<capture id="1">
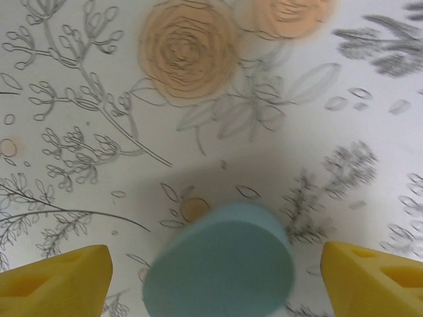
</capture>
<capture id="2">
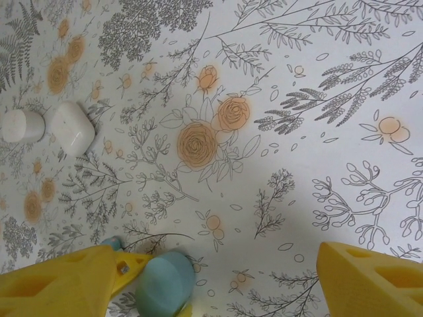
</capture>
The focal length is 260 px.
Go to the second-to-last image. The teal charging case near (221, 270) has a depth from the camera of 9cm.
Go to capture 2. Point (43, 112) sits 33cm from the camera.
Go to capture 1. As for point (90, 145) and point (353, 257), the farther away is point (90, 145).
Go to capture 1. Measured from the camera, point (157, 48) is 10cm away.
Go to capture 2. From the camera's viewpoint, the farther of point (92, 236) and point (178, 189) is point (92, 236).
